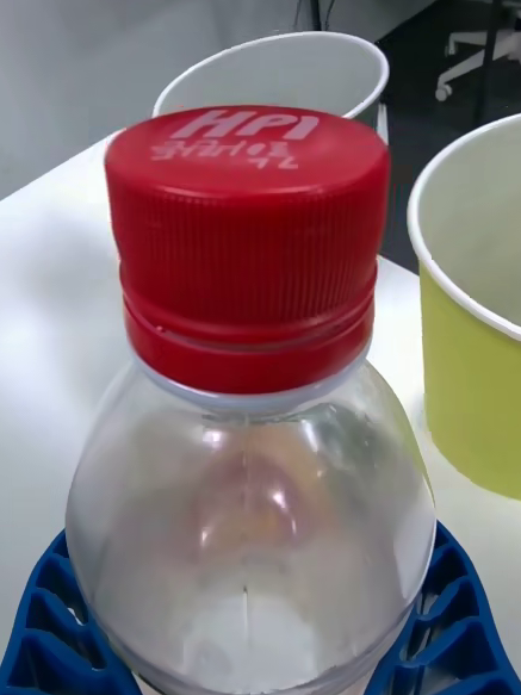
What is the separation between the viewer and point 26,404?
0.542 metres

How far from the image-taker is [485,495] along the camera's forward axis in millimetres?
389

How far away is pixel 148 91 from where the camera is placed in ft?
5.790

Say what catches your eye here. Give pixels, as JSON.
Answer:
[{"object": "bottle", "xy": [254, 432]}]

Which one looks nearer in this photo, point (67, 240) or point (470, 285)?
point (470, 285)

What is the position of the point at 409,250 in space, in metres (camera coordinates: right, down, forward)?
(0.498, -0.323, 1.568)

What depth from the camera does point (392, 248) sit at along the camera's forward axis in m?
1.587

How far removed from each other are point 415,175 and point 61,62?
132.7cm

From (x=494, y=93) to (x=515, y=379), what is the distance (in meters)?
2.330

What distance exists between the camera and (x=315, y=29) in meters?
2.123

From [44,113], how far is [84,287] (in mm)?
1255

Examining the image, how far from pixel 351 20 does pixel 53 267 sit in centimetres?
227.8

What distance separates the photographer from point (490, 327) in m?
0.224

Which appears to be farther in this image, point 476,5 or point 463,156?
point 476,5

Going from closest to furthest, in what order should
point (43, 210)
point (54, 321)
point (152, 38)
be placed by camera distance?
1. point (54, 321)
2. point (43, 210)
3. point (152, 38)

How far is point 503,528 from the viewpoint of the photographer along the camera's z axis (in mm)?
371

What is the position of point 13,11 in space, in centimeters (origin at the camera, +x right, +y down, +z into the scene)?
(-73.2, -99.8, 135.1)

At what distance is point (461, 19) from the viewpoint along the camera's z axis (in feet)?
8.400
